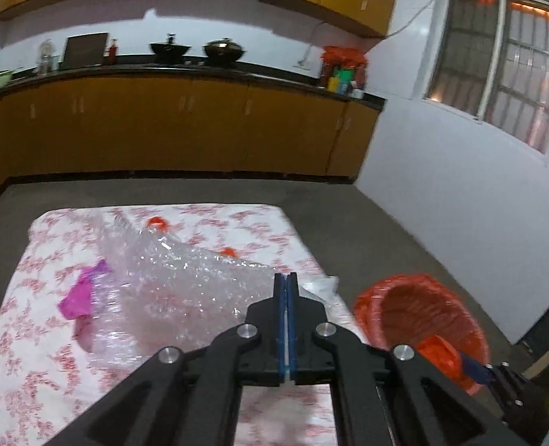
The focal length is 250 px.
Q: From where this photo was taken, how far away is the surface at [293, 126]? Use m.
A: 1.7
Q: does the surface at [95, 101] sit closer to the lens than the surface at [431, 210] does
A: yes
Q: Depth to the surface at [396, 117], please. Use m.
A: 1.7
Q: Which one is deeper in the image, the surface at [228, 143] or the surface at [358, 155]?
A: surface at [358, 155]
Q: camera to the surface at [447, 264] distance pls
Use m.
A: 1.4
